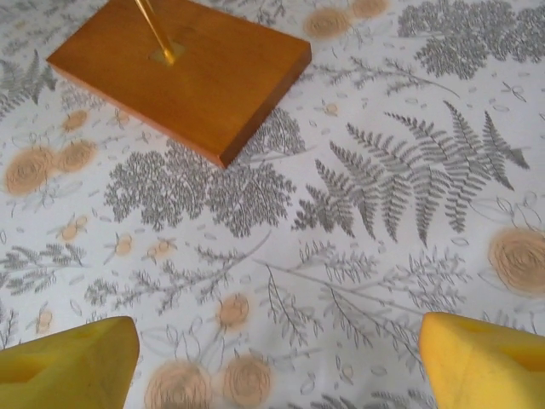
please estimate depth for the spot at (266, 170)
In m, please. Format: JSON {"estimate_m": 0.241}
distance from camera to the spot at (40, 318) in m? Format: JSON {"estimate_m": 0.220}
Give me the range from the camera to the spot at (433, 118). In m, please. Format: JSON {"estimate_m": 0.239}
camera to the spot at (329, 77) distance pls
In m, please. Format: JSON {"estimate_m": 0.267}
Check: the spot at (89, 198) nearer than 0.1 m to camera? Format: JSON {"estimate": false}
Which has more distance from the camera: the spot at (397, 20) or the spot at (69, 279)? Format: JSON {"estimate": "spot at (397, 20)"}
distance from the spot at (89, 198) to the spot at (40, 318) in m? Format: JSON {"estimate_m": 0.088}
